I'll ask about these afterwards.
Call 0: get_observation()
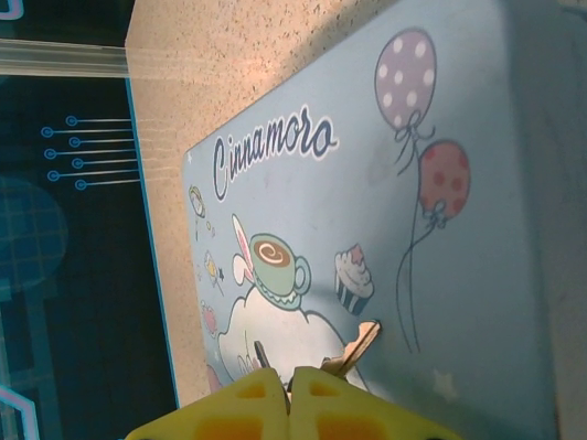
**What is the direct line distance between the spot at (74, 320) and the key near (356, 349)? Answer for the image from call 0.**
Roughly 693mm.

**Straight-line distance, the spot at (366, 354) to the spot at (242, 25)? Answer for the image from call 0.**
About 274mm apart.

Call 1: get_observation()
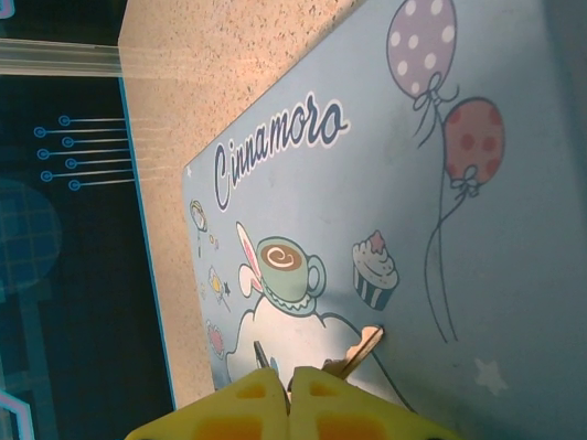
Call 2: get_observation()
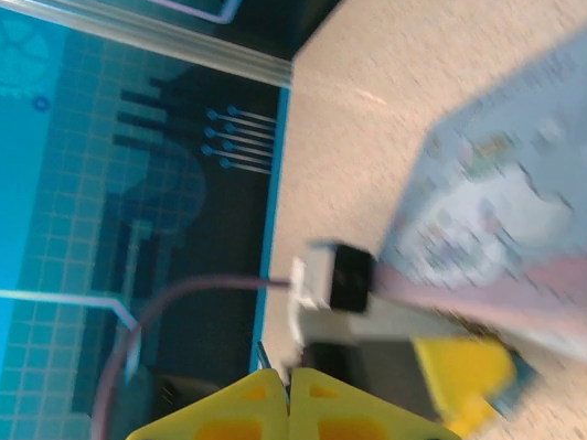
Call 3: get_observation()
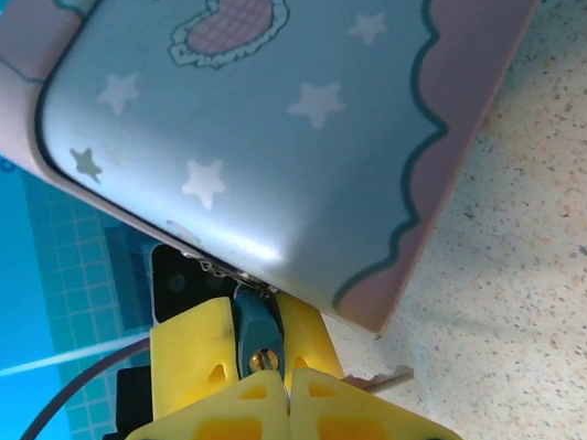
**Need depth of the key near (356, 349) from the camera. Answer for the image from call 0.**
Somewhere near 101mm.

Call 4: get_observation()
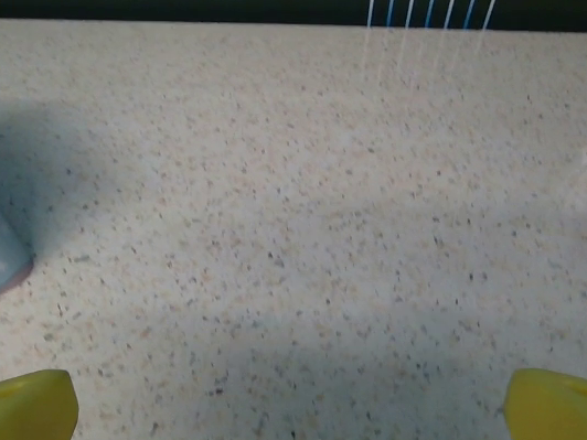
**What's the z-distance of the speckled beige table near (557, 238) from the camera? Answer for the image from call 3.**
About 189mm.

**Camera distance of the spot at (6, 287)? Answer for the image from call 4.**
It's 203mm away.

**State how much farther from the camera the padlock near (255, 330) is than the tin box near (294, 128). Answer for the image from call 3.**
Approximately 59mm.

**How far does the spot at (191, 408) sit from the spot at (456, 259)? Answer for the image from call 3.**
I get 228mm.

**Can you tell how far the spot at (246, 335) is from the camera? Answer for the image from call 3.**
It's 109mm away.

